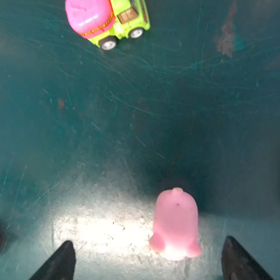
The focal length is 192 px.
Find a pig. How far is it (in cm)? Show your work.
Location: (176, 224)
Edge pixels: (152, 226), (198, 221)
Size in the image = sqrt((198 - 152)^2 + (226 - 221)^2) = 46 px
True size: about 3.0 cm
Depth = focal length * true size / size in the image = 192 * 3.0 / 46 = 12.5 cm
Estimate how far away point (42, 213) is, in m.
0.165
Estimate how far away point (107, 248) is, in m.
0.156
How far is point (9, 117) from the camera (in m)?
0.169
